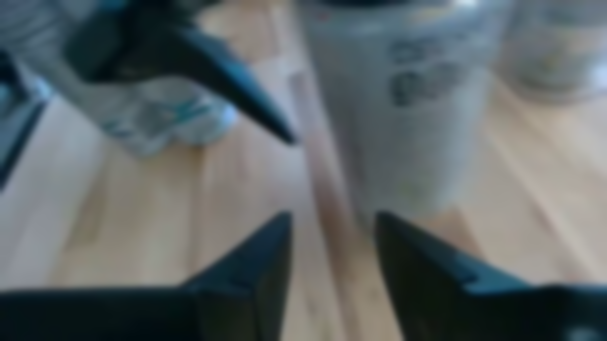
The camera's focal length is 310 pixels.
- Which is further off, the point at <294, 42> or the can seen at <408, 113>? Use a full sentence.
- Between the point at <294, 42> and the can seen at <408, 113>, the one lying at greater depth is the point at <294, 42>.
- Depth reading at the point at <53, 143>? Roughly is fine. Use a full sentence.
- The estimated depth of the point at <53, 143> from the camera is 344 mm.
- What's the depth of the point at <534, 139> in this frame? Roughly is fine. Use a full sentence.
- From where the picture was taken, the point at <534, 139> is about 208 mm away.
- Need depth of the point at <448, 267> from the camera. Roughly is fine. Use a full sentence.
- The camera is separated from the point at <448, 267> by 65 mm.
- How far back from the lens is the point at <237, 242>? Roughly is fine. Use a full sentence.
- In camera coordinates, the point at <237, 242> has a depth of 217 mm.
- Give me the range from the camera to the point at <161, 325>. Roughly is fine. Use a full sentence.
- Looking through the camera, the point at <161, 325> is about 37 mm away.
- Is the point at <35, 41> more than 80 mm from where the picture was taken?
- Yes
